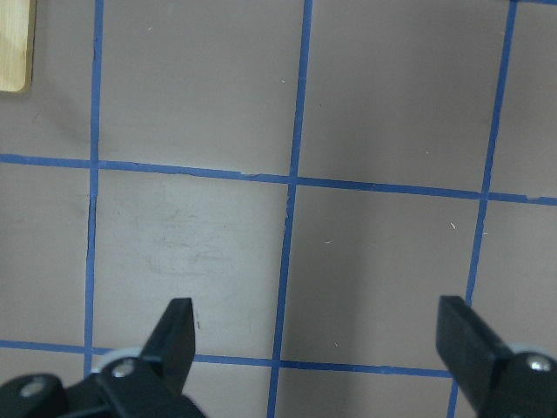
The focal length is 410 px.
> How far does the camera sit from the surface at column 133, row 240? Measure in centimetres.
49.7 centimetres.
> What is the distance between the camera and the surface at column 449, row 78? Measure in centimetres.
48.4 centimetres.
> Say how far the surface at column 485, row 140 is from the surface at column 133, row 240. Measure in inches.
17.5 inches.
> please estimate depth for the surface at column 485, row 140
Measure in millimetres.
494 millimetres.
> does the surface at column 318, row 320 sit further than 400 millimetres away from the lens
Yes.
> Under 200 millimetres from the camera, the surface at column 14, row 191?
No.
